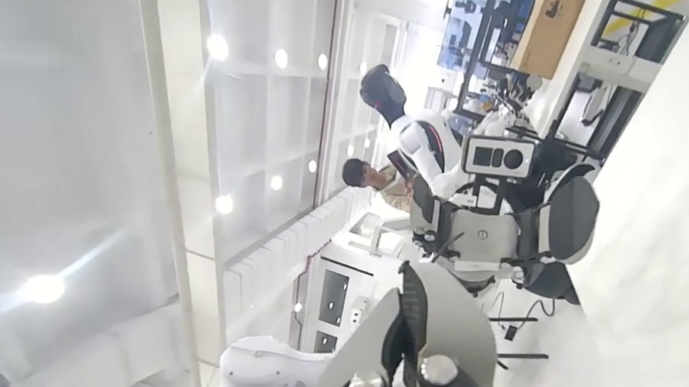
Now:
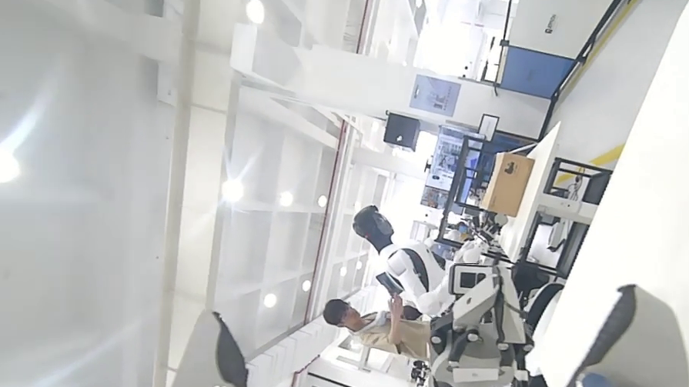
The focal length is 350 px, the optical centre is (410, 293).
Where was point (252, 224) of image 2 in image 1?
[247, 92]
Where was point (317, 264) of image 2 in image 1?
[322, 141]
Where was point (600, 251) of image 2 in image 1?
[656, 115]
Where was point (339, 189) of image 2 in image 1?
[341, 45]
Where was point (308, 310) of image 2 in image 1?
[316, 193]
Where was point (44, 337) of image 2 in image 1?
[59, 219]
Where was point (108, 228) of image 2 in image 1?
[91, 97]
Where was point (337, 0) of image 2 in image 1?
out of view
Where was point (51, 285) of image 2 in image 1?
[49, 164]
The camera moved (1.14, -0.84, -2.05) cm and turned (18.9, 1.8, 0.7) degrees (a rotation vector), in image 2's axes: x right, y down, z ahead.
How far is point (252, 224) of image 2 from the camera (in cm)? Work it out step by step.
Same point in image 1: (247, 92)
Lens distortion: small
Corrected for the turn = (247, 92) rotated by (-18.9, -1.8, -0.7) degrees = (252, 225)
Disparity in y = 225 - 224 = 1 px, too small to triangulate
Depth ≈ 462.9 cm
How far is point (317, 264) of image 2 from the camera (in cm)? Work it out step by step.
Same point in image 1: (322, 141)
Lens distortion: small
Corrected for the turn = (322, 141) rotated by (-18.9, -1.8, -0.7) degrees = (317, 265)
Disparity in y = 265 - 264 = 1 px, too small to triangulate
Depth ≈ 609.9 cm
